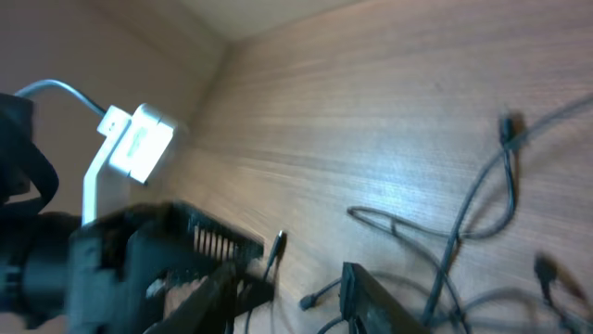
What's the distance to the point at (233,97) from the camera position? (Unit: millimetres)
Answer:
around 590 millimetres
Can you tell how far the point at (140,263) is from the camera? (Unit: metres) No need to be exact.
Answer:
around 0.13 metres
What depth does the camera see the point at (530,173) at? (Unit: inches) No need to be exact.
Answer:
around 8 inches
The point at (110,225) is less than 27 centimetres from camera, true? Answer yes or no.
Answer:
yes
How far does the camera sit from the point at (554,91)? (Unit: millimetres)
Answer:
around 207 millimetres
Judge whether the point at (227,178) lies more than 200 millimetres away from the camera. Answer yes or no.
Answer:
yes
